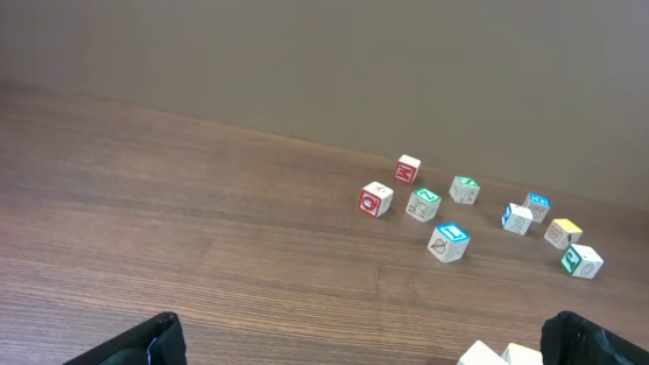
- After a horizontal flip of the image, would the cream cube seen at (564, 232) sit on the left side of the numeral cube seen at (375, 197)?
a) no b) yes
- b) yes
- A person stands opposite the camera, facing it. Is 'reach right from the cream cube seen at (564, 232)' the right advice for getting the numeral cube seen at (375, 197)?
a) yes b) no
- a) yes
